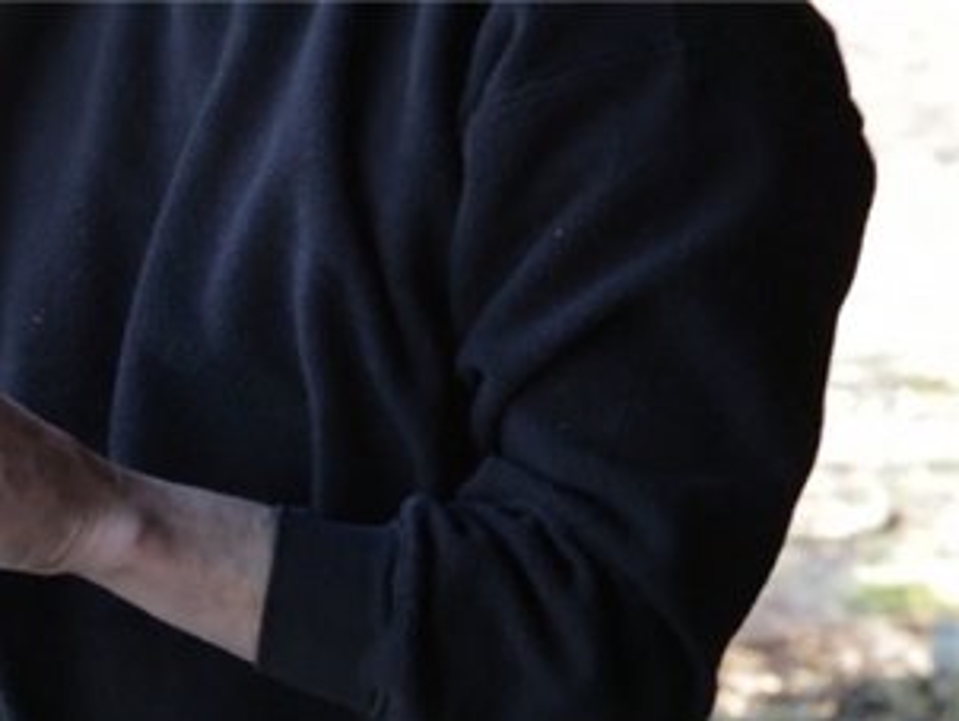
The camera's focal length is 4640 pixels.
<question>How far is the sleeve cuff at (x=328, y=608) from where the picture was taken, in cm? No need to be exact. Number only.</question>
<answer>204</answer>
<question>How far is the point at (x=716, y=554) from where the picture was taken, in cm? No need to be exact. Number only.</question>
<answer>203</answer>
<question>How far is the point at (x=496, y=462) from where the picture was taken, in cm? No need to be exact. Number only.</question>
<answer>206</answer>
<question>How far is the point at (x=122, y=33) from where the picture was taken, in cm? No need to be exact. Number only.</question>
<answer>222</answer>
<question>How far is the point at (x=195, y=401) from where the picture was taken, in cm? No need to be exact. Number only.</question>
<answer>218</answer>
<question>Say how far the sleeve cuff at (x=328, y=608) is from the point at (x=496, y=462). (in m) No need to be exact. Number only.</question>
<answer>0.10</answer>
